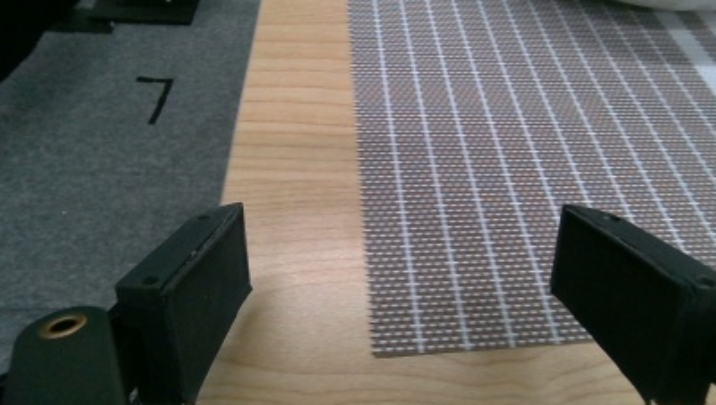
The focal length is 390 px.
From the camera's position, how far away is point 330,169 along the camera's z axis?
5.21 inches

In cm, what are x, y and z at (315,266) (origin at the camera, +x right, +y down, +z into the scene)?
(-1.2, 1.9, 11.5)

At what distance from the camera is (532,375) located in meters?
0.101

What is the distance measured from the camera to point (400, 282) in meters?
0.113

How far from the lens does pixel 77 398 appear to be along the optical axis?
0.048 m

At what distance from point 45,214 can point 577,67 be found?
1.044m

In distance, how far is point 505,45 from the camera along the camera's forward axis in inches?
6.66

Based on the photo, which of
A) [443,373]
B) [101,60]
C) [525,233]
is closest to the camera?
[443,373]

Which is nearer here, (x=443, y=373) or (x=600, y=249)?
(x=600, y=249)

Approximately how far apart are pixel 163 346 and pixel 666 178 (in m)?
0.162

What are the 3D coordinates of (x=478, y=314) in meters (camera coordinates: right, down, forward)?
(0.034, 0.032, 0.108)

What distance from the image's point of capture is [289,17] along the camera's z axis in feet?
0.569

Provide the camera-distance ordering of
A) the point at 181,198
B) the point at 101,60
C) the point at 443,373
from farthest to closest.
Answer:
the point at 101,60
the point at 181,198
the point at 443,373

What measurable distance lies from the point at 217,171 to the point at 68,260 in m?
0.348

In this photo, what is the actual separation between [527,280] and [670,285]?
5.5 cm

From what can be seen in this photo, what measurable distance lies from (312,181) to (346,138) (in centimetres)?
2.1

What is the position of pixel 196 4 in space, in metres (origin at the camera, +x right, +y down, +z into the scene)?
(-0.500, -0.612, 1.206)

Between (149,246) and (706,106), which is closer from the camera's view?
(706,106)

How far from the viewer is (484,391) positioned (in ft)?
0.322

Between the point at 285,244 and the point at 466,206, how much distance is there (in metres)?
0.059

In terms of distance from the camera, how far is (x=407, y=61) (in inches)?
6.34

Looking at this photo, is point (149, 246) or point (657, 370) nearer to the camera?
point (657, 370)

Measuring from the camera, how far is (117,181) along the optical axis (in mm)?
905
